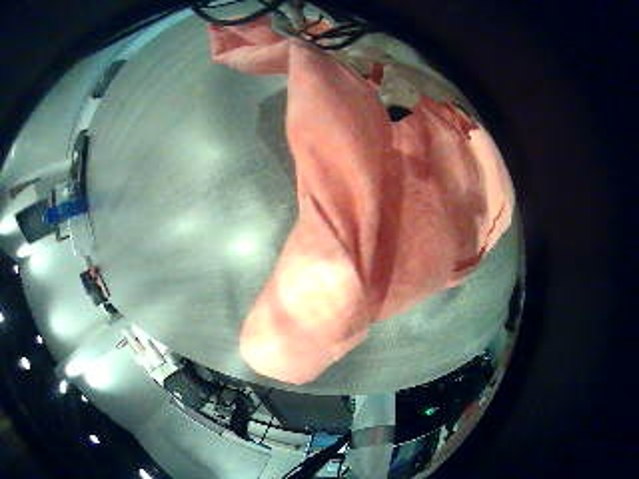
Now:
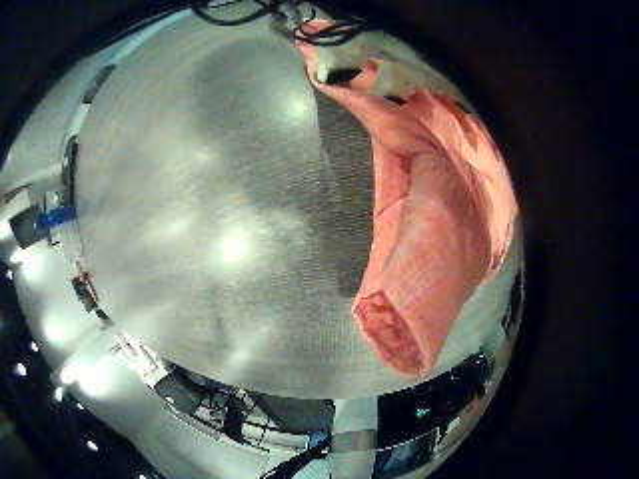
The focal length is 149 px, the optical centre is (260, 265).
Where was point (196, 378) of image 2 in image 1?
[205, 373]
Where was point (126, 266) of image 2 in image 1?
[144, 259]
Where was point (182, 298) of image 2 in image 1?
[213, 293]
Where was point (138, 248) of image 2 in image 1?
[161, 239]
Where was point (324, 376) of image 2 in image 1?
[358, 371]
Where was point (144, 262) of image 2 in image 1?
[168, 254]
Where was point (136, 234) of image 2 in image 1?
[160, 223]
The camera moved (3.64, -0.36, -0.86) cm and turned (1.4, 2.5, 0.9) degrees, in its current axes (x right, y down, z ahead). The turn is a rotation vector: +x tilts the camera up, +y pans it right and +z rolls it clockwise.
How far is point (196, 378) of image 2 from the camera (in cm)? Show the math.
Match in image 1: (205, 373)
Lens distortion: too large to triangulate
Depth ≈ 111.1 cm
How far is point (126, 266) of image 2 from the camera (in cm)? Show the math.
Match in image 1: (144, 259)
Lens distortion: too large to triangulate
Depth ≈ 21.1 cm
